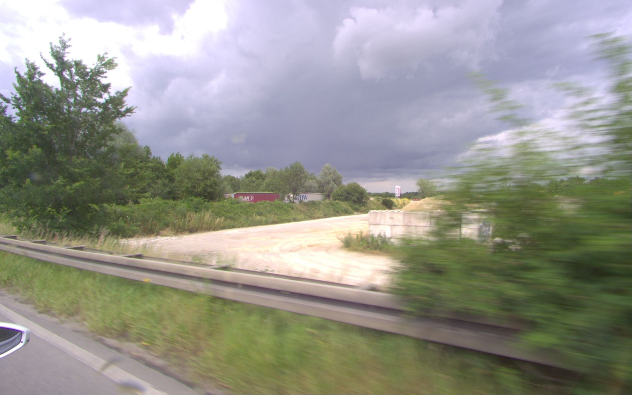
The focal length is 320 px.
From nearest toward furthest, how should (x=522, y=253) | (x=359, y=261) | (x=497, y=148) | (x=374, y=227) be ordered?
(x=497, y=148) < (x=522, y=253) < (x=359, y=261) < (x=374, y=227)

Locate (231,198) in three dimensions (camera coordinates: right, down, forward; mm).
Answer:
(-13531, -707, 51433)

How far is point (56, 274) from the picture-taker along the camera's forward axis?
576 centimetres

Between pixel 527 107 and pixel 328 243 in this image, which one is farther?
pixel 328 243

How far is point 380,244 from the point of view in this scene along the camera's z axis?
20403mm

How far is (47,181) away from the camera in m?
13.3

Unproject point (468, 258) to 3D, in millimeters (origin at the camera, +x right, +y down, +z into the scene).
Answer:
(7932, 2742, 16796)

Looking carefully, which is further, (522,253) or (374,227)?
(374,227)

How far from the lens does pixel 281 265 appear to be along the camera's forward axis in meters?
16.2

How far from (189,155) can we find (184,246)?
29142 millimetres

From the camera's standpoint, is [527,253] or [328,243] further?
[328,243]

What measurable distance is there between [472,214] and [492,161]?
42cm

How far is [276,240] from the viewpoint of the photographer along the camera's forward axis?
27.9m

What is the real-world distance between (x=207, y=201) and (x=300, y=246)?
24.9 metres

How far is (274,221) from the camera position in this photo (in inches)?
1923

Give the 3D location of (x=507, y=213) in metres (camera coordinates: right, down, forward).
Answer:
(1.43, 0.07, 2.42)

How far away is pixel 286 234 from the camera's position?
108 feet

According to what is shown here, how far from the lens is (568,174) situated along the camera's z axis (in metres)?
2.02

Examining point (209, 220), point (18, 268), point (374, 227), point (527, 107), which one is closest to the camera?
point (527, 107)

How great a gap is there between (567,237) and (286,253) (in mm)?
18789

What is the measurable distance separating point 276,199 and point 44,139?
49.7m

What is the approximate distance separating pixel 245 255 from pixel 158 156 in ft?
138

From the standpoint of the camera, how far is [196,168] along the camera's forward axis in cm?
5018
